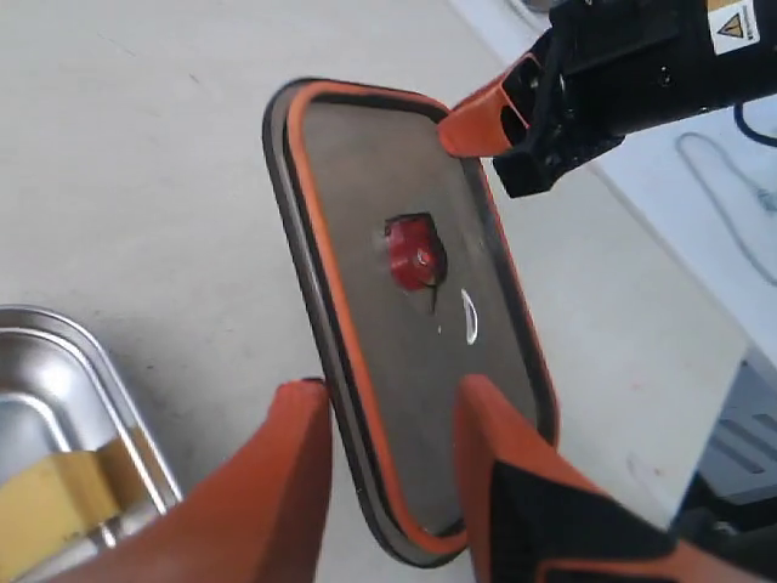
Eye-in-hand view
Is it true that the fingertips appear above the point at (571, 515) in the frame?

yes

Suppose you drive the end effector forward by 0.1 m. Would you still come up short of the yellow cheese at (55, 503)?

no

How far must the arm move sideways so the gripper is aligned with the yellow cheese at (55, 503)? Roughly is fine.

13 cm to the left

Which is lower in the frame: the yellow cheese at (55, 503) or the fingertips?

the yellow cheese at (55, 503)

